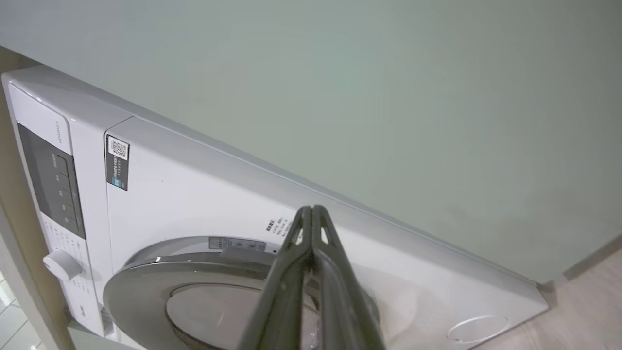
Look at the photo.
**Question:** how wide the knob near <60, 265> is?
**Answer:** Around 5.6 cm across.

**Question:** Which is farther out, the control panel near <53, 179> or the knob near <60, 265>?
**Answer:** That's the knob.

